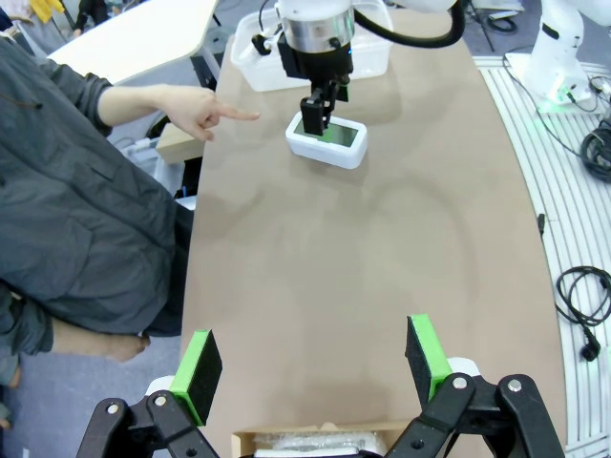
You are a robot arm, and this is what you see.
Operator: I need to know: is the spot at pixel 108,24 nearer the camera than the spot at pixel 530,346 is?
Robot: no
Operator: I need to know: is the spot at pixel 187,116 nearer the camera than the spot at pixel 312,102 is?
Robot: no
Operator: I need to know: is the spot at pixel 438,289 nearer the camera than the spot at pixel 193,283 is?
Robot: yes
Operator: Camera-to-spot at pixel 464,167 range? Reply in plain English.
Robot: Looking through the camera, the spot at pixel 464,167 is about 55.5 centimetres away.
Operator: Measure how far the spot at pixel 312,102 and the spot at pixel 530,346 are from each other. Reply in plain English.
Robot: Measured in 3D, the distance from the spot at pixel 312,102 to the spot at pixel 530,346 is 46.9 centimetres.
